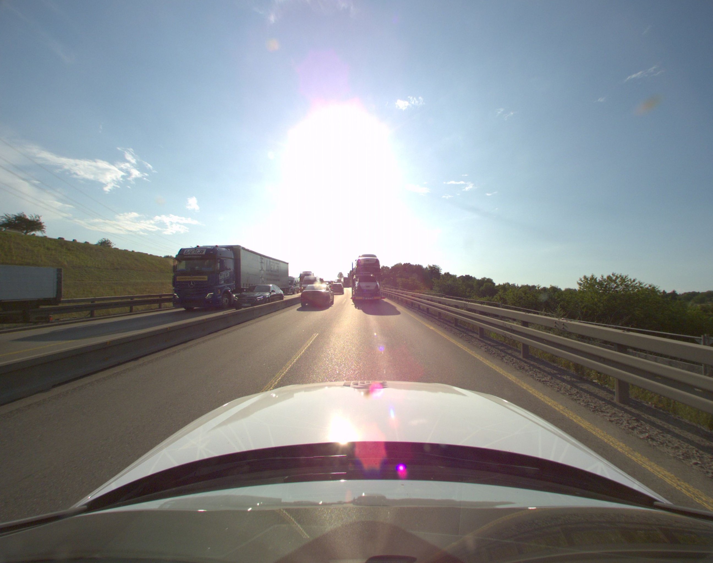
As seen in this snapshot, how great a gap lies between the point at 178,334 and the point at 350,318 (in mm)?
6356

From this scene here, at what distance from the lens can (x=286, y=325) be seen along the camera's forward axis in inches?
388

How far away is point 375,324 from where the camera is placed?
31.8 feet

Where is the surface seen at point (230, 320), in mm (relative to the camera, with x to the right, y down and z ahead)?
(-4686, 1444, 9574)

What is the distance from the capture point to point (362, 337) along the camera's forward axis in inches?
292

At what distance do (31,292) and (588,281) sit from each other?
48.2 meters

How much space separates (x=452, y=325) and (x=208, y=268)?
13.1 m

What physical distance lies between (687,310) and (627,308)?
394 inches

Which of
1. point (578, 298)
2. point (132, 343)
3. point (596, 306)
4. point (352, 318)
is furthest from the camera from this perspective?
point (578, 298)

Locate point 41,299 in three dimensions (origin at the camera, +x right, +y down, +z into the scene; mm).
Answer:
(-8367, 515, 6977)

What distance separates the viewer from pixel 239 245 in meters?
18.0

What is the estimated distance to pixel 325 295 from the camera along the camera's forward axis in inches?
642

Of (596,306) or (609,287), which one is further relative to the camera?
(609,287)

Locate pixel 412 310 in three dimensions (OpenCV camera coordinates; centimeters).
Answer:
(280, 166, 1458)

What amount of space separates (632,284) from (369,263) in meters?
36.5

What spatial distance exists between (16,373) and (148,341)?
2.24 metres

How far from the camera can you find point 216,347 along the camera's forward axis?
6.36m

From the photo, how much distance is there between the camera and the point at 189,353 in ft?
19.3

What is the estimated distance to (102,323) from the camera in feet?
34.6

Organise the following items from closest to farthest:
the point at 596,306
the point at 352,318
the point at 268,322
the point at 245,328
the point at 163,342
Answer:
the point at 163,342, the point at 245,328, the point at 268,322, the point at 352,318, the point at 596,306

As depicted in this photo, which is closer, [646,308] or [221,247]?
[221,247]

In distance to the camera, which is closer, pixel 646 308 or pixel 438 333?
pixel 438 333

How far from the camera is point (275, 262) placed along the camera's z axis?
86.2ft
